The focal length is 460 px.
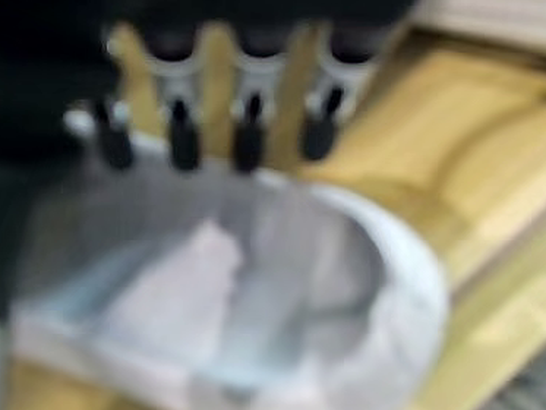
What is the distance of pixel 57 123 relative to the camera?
0.062 m

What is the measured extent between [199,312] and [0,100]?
0.305ft

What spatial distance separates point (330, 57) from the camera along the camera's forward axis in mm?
130

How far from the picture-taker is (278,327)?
0.128 m

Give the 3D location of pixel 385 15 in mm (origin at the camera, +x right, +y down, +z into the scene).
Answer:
(21, -35, 92)

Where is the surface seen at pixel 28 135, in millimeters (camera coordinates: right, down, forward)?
(-32, -9, 59)

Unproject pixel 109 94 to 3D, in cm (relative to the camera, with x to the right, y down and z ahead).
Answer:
(-2.4, -1.6, 6.8)

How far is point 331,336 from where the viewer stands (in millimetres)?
123

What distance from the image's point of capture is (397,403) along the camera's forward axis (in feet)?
0.391

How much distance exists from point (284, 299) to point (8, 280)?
0.079 m

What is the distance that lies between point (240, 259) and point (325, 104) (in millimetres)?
54

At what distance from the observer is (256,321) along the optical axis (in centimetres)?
13.0

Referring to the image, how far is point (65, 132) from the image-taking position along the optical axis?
0.212 ft

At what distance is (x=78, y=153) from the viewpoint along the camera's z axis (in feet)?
0.225

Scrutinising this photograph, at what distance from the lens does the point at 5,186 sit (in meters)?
0.060

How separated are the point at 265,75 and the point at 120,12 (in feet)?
0.272
